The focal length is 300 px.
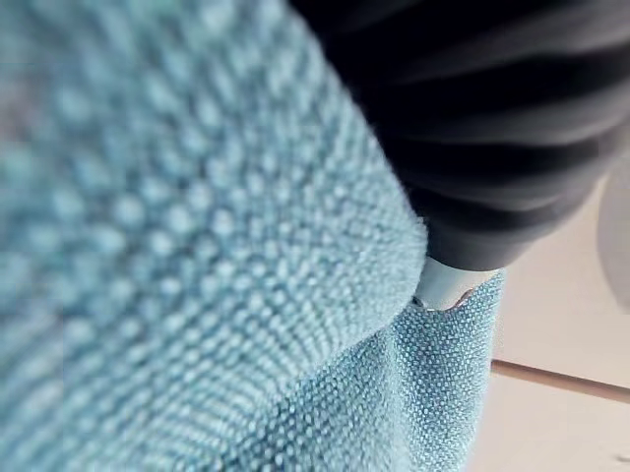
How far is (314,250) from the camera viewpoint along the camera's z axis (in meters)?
0.070

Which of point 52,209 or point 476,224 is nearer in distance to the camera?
point 52,209

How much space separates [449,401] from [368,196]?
9.2 cm

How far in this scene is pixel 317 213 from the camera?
0.220 ft

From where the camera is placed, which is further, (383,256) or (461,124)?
(383,256)

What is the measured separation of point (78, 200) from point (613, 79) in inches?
3.24

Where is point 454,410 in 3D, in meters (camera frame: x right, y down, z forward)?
(0.051, 0.064, 0.116)

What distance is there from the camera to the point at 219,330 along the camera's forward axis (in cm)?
6.1

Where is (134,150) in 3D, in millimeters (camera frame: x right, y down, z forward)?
(-31, -15, 49)

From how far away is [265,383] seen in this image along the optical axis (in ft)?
0.248

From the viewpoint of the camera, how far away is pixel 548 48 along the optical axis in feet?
0.161

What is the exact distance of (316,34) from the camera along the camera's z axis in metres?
0.061

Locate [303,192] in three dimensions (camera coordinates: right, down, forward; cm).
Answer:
(-0.4, -1.1, 6.4)

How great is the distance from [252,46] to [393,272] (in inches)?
2.61

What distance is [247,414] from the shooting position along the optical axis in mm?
76

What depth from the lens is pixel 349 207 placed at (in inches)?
2.80

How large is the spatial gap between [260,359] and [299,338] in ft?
0.036

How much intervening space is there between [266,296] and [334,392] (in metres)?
0.046

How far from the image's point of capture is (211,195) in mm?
55

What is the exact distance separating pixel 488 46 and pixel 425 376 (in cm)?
10.7
